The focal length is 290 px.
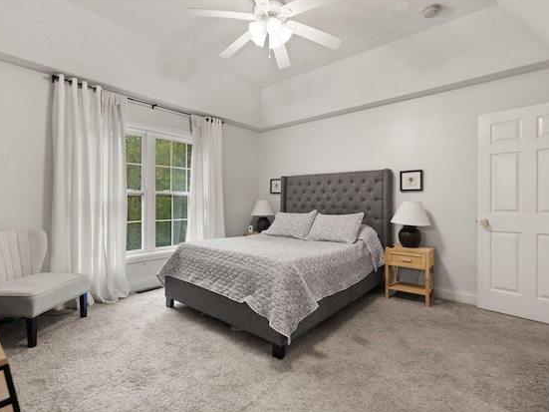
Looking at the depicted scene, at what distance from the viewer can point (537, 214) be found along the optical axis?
2.70 meters

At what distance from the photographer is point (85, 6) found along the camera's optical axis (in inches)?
116

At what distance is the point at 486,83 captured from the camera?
3.13 meters

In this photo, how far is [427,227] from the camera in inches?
138

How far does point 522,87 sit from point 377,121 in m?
1.49

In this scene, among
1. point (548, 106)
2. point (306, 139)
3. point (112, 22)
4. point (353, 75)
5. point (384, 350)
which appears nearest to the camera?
point (384, 350)

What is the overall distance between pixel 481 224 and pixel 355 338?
184cm

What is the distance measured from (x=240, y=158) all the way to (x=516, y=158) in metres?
3.68

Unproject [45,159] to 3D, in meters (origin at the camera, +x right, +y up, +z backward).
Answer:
(-2.37, 0.48, -2.97)

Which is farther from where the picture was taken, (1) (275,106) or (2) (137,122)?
(1) (275,106)

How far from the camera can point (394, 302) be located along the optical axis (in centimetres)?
326

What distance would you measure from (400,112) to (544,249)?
2113mm

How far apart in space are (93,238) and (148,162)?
3.98 feet

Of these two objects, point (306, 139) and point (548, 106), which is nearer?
point (548, 106)

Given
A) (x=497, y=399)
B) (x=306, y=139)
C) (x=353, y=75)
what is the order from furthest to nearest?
1. (x=306, y=139)
2. (x=353, y=75)
3. (x=497, y=399)

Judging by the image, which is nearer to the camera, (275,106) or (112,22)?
(112,22)

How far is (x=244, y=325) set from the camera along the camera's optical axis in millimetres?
2304

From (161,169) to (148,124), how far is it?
0.62m

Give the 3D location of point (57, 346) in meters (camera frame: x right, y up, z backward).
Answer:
(-1.69, -1.09, -2.24)

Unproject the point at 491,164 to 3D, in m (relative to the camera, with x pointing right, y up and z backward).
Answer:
(2.23, 0.43, -2.94)

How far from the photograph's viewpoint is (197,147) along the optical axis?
424 cm

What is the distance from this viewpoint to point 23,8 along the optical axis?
8.69 ft

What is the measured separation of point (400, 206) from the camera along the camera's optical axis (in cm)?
360
